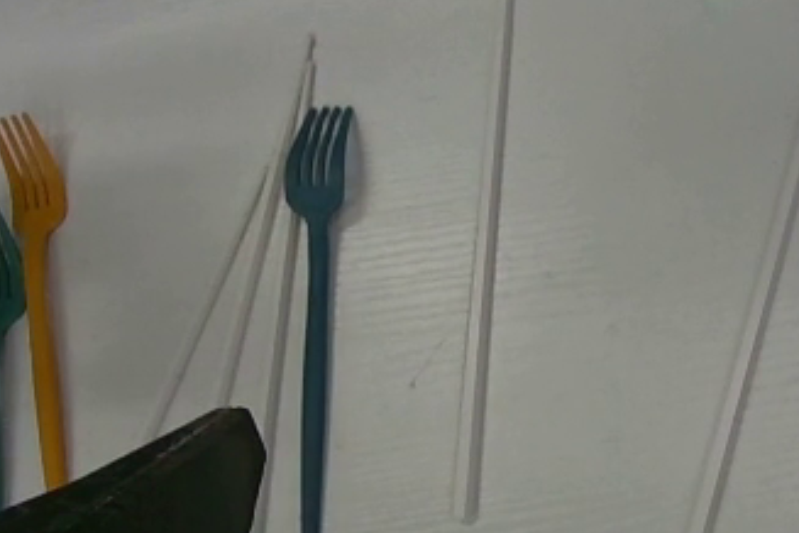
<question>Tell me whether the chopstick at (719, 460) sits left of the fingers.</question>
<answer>Nope.</answer>
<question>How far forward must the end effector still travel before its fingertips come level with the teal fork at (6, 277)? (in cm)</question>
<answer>Roughly 17.2 centimeters.</answer>
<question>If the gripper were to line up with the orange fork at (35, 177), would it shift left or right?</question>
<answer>I'm going with left.</answer>
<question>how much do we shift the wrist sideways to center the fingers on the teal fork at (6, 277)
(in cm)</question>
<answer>Probably 21.4 centimeters to the left.</answer>
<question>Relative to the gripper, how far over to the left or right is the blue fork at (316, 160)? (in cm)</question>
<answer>Estimate: 8.5 centimeters to the left.</answer>
